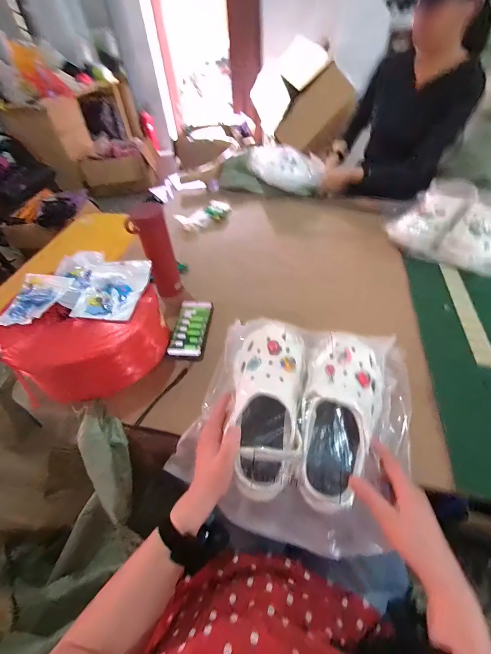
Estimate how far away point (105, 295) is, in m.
0.530
